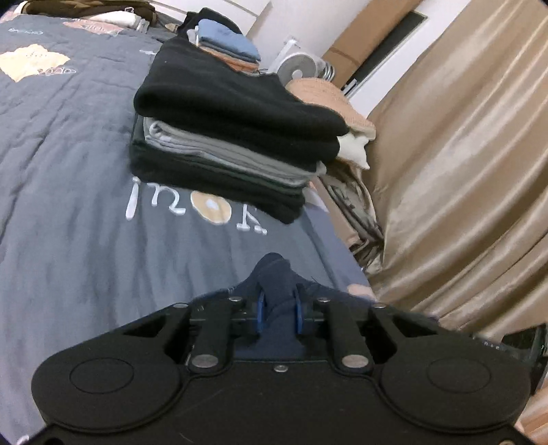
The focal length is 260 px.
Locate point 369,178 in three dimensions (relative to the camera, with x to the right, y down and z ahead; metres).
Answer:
(0.422, -0.231, 1.179)

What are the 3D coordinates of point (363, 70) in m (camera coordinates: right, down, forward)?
(0.471, -0.902, 1.233)

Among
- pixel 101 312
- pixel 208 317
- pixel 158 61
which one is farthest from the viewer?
pixel 158 61

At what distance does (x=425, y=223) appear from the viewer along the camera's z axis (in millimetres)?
895

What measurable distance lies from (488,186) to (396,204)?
0.42 metres

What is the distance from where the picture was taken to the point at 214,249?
0.811 ft

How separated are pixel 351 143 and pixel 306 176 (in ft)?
2.83

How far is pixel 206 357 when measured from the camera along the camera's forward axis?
0.06m

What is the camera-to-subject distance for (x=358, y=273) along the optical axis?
16.17 inches

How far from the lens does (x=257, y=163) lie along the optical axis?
306 mm

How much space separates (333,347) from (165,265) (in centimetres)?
17.4

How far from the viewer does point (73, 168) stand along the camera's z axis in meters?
0.19

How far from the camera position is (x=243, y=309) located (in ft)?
0.33

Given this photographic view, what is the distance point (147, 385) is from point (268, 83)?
16.19 inches

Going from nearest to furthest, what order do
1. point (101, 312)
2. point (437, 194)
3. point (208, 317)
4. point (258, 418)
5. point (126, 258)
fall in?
point (258, 418) → point (208, 317) → point (101, 312) → point (126, 258) → point (437, 194)

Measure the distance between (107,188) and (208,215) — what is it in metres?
0.11

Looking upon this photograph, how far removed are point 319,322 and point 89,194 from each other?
22.7cm

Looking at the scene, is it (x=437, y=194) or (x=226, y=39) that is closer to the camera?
(x=226, y=39)

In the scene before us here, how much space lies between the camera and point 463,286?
728mm

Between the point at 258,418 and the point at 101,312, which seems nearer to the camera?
the point at 258,418

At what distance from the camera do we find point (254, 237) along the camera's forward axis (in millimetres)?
297

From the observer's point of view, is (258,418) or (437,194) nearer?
(258,418)

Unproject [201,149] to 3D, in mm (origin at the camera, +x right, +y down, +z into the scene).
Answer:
(-88, -86, 266)
